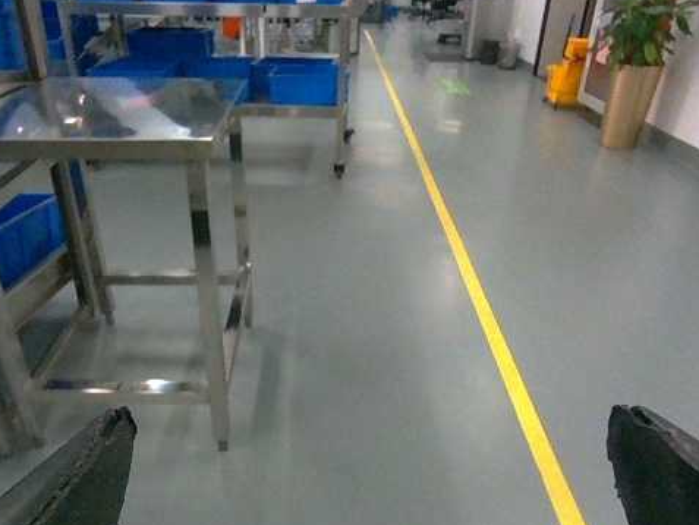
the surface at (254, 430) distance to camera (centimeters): 150
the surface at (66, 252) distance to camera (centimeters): 181
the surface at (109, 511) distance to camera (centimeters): 9
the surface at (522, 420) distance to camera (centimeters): 160
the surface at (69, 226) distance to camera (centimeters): 174
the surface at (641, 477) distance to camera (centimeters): 9
